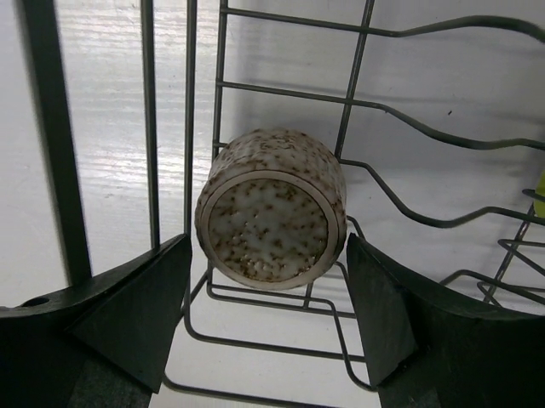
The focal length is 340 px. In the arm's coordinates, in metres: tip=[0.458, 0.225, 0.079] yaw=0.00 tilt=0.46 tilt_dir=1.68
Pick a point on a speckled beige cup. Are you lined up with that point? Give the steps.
Speckled beige cup: pixel (271, 217)
Where the gripper would land: (266, 243)
Offset right in the image: about 0.003 m
Offset up in the image: about 0.016 m
Image right, in the arm's axes = (cos(yaw), sin(yaw)) = (cos(0.00), sin(0.00)) = (1.000, 0.000)
Image up, in the arm's axes = (-sin(yaw), cos(yaw)) = (0.000, 1.000)
Move = offset right * image right + offset up * image up = 0.003 * (1.000, 0.000) + 0.016 * (0.000, 1.000) = (0.003, 0.016) m
Goal = tip + move = (0.458, 0.225) + (0.003, 0.016) = (0.461, 0.241) m
Length of the move = sqrt(0.003^2 + 0.016^2) = 0.016 m
Lined up (within 0.02 m)? 0.016 < 0.02, so yes
